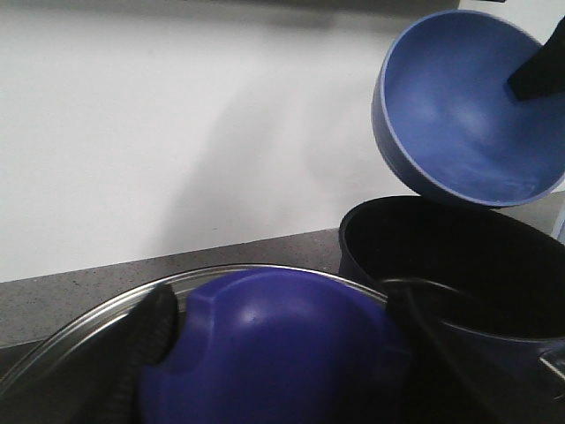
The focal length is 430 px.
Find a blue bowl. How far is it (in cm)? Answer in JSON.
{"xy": [281, 346], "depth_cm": 9.2}
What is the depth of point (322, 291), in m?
0.10
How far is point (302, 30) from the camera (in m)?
0.46
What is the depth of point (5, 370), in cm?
34.7
